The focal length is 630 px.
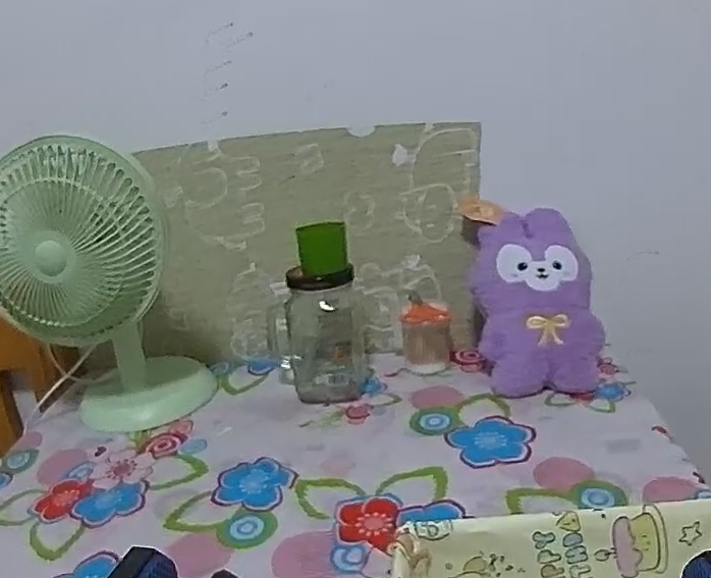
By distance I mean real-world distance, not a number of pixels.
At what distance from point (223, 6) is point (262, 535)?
58.9 cm

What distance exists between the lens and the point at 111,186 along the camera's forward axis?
547mm

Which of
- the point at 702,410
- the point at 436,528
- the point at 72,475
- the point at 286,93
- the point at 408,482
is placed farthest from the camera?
the point at 702,410

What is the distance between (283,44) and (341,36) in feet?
0.224

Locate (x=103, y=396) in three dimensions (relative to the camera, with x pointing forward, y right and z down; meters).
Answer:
(0.692, -0.299, 0.117)

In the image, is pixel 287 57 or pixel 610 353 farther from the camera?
pixel 610 353

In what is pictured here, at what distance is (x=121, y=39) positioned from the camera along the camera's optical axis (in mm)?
710

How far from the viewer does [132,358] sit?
692mm

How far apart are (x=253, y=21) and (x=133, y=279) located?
13.41 inches

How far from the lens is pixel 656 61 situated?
2.204 ft

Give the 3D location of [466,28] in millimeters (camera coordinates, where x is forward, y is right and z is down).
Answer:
(685, 120, -309)

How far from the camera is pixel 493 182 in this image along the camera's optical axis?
73.2 cm

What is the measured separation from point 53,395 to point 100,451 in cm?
23.0

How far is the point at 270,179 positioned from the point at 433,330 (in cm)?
26.8

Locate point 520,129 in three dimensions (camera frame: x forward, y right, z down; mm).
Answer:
(712, 189, -192)

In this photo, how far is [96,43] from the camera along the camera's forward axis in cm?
71.2

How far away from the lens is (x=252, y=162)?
74.7 cm

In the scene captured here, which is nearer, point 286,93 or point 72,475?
point 72,475

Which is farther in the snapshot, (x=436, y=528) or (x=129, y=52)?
(x=129, y=52)

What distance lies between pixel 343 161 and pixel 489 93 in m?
0.189

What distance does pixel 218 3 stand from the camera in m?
0.695

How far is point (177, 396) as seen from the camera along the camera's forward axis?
0.682 meters

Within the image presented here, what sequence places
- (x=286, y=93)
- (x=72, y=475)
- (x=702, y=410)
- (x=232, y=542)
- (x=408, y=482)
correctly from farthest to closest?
(x=702, y=410) → (x=286, y=93) → (x=72, y=475) → (x=408, y=482) → (x=232, y=542)
